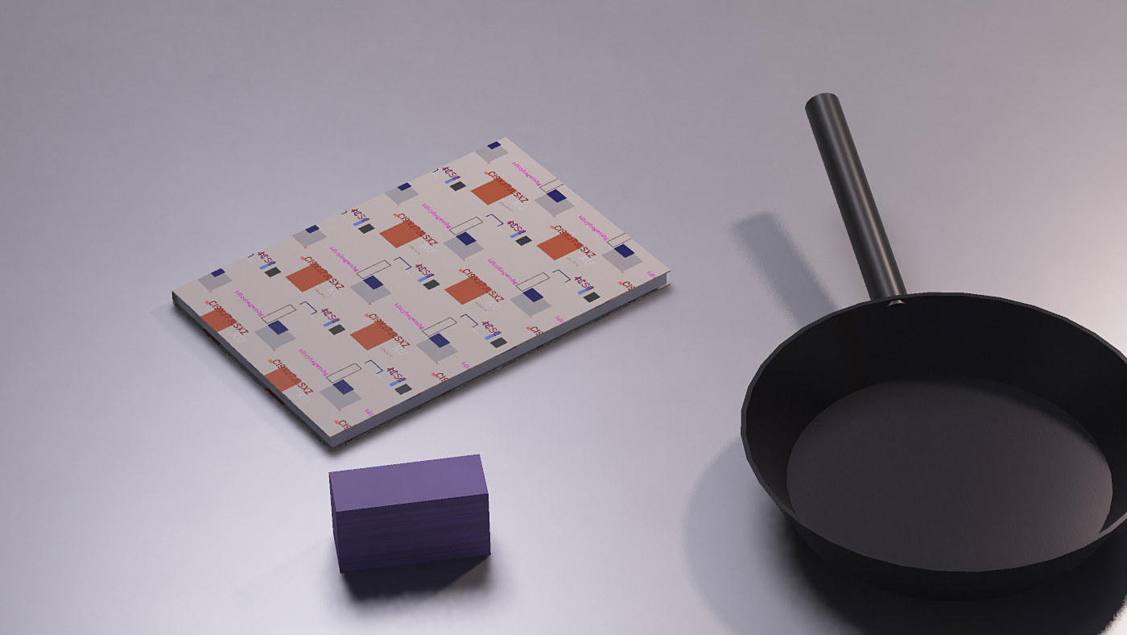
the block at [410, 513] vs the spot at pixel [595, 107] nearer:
The block at [410, 513]
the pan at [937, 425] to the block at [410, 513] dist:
0.32 m
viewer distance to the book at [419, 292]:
2.42 m
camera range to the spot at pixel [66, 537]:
2.27 m
